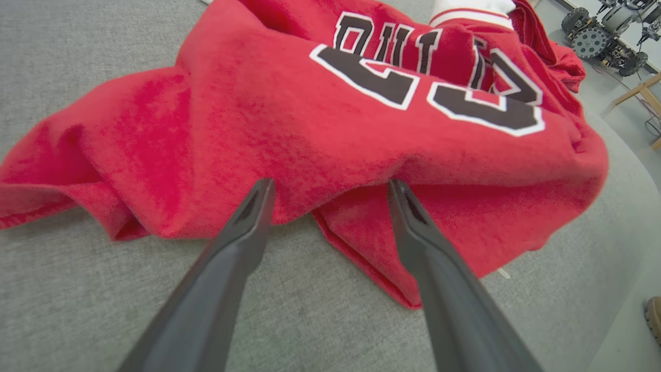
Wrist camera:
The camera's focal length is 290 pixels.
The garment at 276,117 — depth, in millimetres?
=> 102 mm.
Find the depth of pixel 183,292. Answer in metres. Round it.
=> 0.06 m.
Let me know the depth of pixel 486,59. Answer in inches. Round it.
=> 6 in.
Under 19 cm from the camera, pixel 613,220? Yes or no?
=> No.
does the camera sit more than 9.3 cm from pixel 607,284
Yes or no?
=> Yes.
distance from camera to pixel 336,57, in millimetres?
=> 117 mm.
